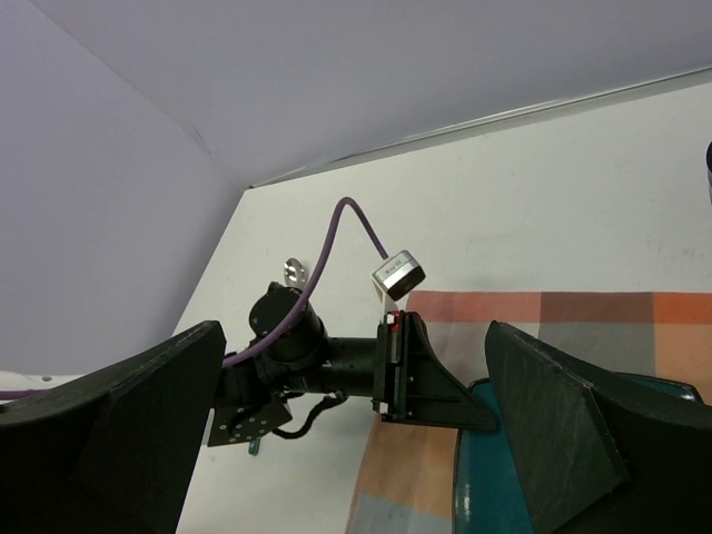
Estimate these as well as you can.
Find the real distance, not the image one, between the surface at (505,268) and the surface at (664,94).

About 29.3cm

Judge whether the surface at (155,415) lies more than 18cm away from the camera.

No

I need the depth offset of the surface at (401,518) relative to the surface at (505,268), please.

About -9.0cm

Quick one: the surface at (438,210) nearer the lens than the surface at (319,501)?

No

